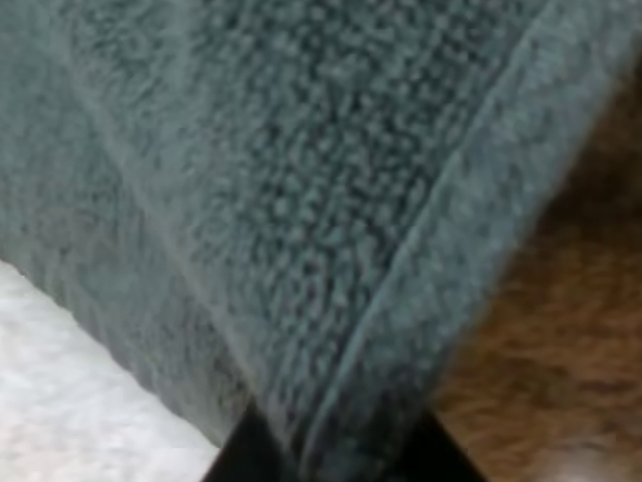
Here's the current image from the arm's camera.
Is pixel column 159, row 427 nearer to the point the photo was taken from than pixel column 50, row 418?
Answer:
yes
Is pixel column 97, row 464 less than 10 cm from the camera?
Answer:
no
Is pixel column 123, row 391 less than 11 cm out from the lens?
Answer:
no
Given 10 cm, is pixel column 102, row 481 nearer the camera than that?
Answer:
no
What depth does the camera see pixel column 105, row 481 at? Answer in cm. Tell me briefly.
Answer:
Depth: 22.4 cm.
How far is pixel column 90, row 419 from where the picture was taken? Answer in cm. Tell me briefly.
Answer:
Depth: 22.1 cm.
